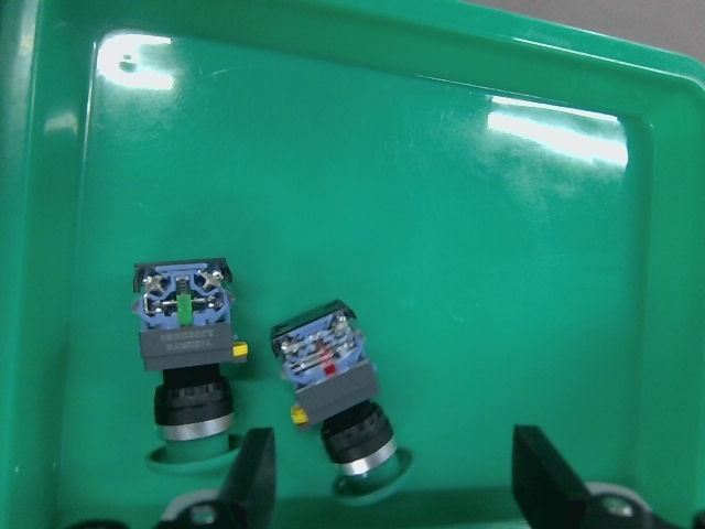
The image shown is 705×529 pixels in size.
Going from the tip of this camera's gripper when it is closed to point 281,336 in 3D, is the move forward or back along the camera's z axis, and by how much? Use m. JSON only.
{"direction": "forward", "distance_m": 0.043}

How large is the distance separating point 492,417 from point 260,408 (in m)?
0.115

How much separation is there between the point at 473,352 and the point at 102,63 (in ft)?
0.686

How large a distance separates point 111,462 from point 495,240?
7.86 inches

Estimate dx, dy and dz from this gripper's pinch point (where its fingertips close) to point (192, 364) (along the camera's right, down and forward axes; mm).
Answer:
(-73, -21, 31)

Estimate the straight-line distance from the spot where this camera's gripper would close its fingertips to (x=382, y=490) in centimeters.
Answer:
4.8

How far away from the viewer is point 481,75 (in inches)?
9.55

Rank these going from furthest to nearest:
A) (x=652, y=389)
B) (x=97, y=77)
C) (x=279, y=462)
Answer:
(x=652, y=389) > (x=279, y=462) > (x=97, y=77)

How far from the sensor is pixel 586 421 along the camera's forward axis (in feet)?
0.887

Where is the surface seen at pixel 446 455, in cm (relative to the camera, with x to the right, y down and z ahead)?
(4.3, 9.5, 24.8)

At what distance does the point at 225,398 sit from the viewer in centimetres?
19.9

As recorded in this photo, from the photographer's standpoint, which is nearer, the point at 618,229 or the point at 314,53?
the point at 314,53

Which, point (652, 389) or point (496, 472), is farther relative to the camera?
point (652, 389)

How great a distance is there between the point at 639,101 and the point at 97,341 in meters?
0.285

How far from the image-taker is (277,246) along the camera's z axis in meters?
0.227

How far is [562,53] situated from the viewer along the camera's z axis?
22.9 cm

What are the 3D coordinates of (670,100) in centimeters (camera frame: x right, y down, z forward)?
(16.1, -8.3, 26.2)

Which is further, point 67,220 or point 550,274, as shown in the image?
point 550,274

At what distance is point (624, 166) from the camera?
0.903 feet

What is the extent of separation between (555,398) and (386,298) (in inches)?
4.23

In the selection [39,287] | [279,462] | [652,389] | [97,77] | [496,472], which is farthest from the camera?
[652,389]

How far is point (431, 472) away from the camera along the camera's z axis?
246mm

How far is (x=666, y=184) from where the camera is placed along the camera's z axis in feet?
0.900

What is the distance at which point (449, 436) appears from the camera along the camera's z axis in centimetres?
24.9

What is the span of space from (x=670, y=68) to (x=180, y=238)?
24.4 cm

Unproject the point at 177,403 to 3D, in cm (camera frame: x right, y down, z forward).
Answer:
(-6.8, 5.4, 19.2)

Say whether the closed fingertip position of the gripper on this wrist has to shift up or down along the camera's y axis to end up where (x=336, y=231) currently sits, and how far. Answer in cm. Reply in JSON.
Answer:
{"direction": "up", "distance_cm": 7.3}
